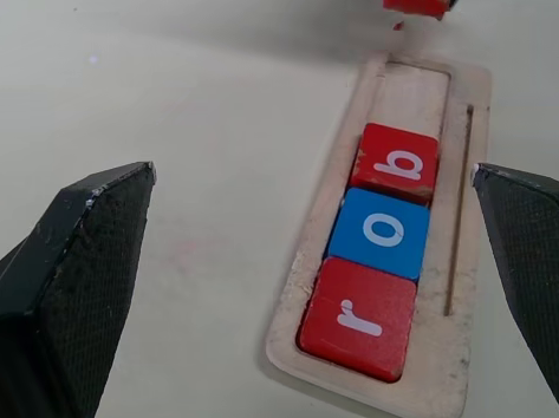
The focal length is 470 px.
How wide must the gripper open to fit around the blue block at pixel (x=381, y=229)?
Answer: approximately 31 mm
